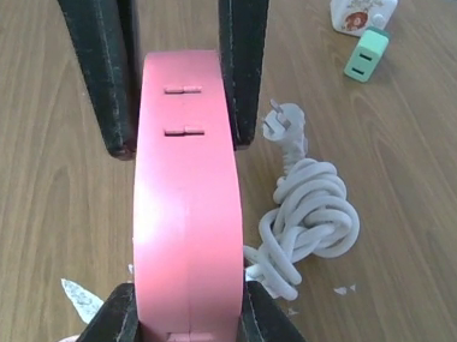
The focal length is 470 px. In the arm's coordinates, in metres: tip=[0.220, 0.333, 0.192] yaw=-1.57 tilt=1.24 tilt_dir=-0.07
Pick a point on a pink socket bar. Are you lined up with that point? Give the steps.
Pink socket bar: pixel (189, 261)
Spot straight below the gripper: (189, 309)
Offset right in the picture ≈ -0.006 m
Offset up in the picture ≈ -0.005 m (measured in the arm's xy plane; from this camera angle, the point appears above the landing spot)
Picture right, in the arm's axes = (cos(yaw), sin(yaw)) = (cos(-1.57), sin(-1.57)) = (0.001, -1.000)
Picture up, in the arm's axes = (-sin(yaw), cos(yaw)) = (1.000, 0.001)
Move = offset right × picture right + offset up × picture up = -0.006 × (0.001, -1.000) + (-0.005) × (1.000, 0.001) = (-0.005, 0.006) m
Goal = tip + move = (0.220, 0.333) + (-0.005, 0.006) = (0.215, 0.339) m
Distance to move = √((-0.005)² + 0.006²) = 0.008 m
Lined up (within 0.02 m)? 0.008 < 0.02, so yes
